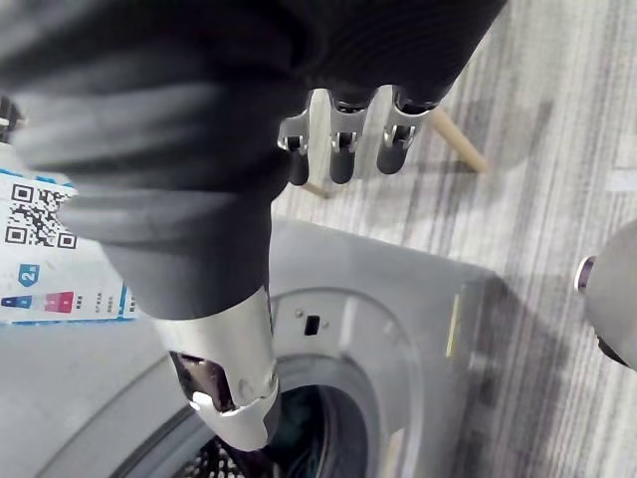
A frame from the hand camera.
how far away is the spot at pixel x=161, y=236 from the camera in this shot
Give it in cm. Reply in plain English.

In this image, the depth of the spot at pixel x=161, y=236 is roughly 5.6 cm.

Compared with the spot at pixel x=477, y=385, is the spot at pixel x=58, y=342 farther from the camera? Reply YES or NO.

NO

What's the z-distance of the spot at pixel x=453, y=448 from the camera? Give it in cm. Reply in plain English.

The estimated depth of the spot at pixel x=453, y=448 from the camera is 51.3 cm.

